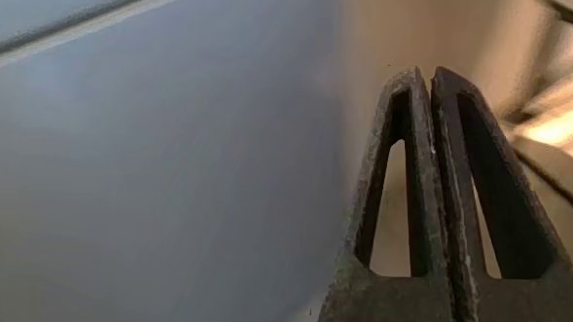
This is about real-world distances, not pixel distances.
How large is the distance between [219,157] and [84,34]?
275 millimetres

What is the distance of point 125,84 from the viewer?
29.53 inches

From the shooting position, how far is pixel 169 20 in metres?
0.734

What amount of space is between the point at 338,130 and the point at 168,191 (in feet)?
0.939

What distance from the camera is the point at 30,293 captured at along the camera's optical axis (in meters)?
0.858

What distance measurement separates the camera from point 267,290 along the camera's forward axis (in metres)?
1.166

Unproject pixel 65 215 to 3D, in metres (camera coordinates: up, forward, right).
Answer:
(-0.062, 0.813, -0.263)

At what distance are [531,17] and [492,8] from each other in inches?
6.28

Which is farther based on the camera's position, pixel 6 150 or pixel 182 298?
pixel 182 298

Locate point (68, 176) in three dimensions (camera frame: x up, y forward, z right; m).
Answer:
(-0.015, 0.783, -0.252)

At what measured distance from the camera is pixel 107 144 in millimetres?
786

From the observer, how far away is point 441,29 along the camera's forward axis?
1.150 metres

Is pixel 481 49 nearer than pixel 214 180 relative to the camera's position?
No

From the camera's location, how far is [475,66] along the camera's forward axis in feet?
4.212

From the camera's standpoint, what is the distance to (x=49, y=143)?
2.432 ft

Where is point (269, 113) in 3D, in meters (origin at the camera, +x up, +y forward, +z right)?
(0.070, 0.908, -0.023)

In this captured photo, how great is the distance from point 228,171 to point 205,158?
0.051 m

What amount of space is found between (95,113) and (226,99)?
16.9cm

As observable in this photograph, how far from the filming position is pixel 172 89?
2.600 feet

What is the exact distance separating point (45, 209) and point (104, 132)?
0.374 feet
